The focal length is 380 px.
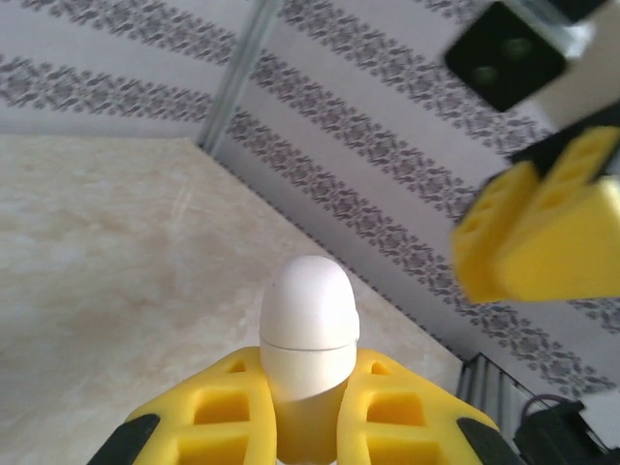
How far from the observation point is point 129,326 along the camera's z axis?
1.244ft

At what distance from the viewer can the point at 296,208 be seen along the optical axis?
82.8 cm

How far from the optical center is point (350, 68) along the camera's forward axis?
0.714 m

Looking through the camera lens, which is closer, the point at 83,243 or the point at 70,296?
the point at 70,296

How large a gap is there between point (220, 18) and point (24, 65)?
34.8cm

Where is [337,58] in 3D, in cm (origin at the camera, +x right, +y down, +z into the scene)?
(6.5, -33.7, 72.2)

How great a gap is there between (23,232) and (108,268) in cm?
9.5

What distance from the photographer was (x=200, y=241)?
0.554 m

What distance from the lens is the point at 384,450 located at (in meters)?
0.059

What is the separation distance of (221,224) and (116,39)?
329 millimetres

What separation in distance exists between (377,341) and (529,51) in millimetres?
484

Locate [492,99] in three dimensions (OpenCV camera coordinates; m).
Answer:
(0.083, -0.060, 0.167)

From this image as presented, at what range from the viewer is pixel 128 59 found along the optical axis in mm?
623

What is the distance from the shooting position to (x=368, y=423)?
0.061 metres

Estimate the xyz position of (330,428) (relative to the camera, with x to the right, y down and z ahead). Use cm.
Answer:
(0.5, 3.8, 7.6)

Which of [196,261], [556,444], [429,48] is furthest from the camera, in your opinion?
[429,48]

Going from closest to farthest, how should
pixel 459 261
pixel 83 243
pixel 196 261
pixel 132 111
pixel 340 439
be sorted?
pixel 340 439
pixel 459 261
pixel 83 243
pixel 196 261
pixel 132 111

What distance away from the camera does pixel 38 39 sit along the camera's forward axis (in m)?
0.503

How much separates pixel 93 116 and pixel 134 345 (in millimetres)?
450

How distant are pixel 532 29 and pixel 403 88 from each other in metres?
0.574

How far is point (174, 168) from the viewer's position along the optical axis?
2.295ft

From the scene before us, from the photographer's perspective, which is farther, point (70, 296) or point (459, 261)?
point (70, 296)
